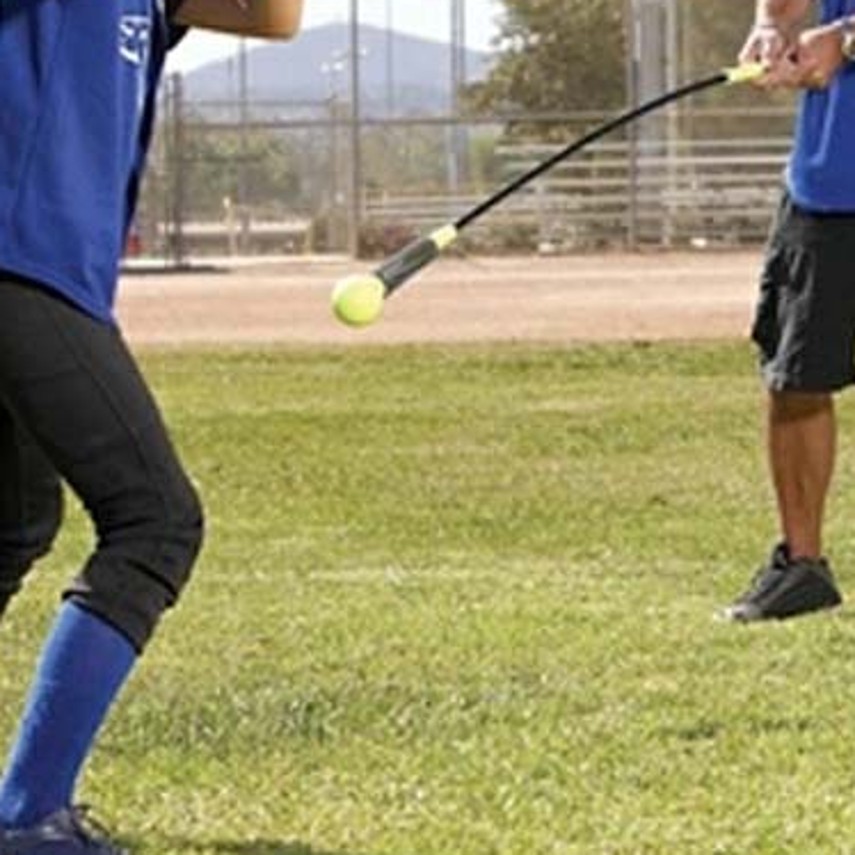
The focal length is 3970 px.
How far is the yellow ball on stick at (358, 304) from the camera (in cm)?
705.9
